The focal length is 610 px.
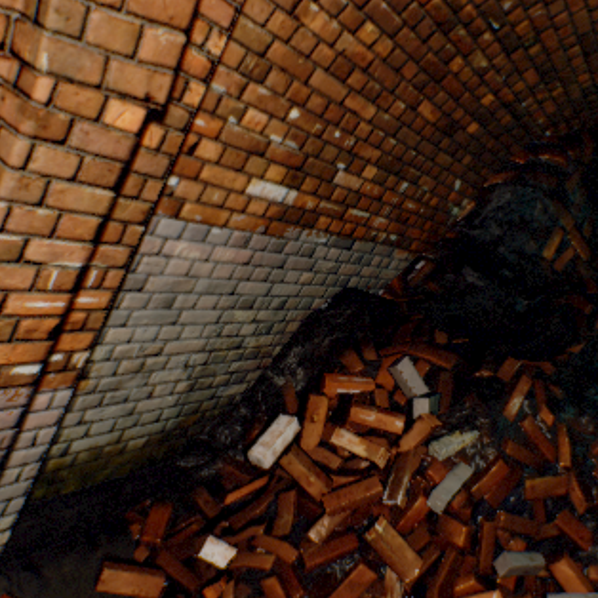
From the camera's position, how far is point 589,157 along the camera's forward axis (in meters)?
4.90

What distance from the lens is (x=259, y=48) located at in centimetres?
237

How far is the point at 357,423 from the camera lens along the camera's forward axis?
11.6 ft

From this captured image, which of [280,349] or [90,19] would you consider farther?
[280,349]

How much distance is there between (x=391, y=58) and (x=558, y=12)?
1047mm

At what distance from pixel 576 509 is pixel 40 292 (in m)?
3.10

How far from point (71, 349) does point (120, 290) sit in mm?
373

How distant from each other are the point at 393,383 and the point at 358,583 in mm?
1173

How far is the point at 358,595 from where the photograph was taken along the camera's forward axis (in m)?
2.99

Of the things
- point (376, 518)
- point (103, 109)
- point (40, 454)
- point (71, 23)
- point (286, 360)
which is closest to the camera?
point (71, 23)

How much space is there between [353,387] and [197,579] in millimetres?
1346

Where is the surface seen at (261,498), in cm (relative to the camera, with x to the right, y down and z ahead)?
(-20, 114, 348)

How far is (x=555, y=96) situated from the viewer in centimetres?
416

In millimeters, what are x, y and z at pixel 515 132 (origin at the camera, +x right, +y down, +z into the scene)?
(1623, -1234, 4430)

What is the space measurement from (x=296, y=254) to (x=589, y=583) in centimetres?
254

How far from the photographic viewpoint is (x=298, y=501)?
10.9ft

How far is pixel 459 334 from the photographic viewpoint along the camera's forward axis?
171 inches

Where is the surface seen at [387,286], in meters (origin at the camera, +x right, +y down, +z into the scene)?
(0.72, -0.09, 4.75)

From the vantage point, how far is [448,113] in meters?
3.65

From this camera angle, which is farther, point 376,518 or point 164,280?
point 376,518

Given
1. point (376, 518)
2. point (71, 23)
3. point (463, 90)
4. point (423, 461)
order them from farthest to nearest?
point (463, 90), point (423, 461), point (376, 518), point (71, 23)

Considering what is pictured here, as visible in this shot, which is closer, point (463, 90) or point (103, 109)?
point (103, 109)

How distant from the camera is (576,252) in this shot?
4994mm
